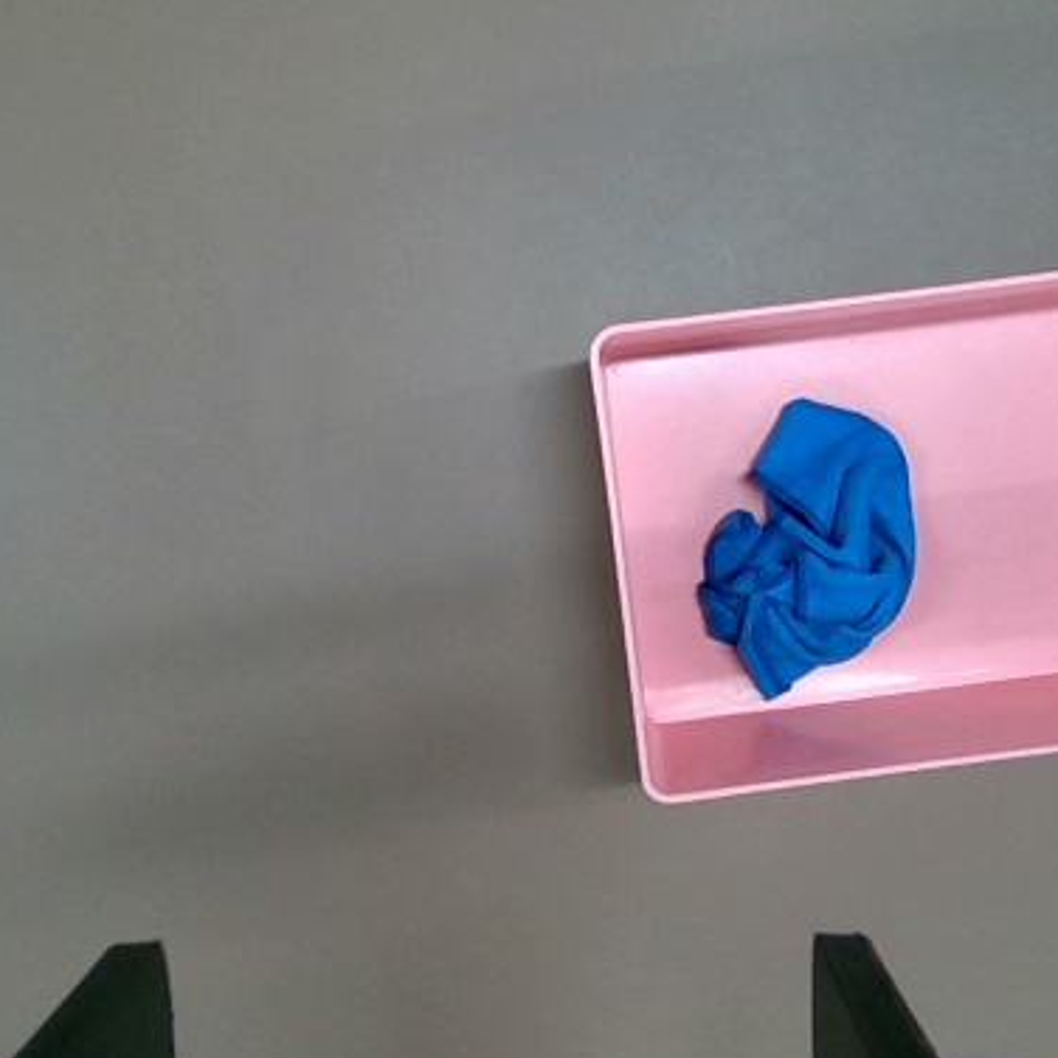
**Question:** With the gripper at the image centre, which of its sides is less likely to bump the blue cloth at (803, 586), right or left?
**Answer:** left

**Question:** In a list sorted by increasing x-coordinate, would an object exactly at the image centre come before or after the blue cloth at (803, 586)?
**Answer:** before

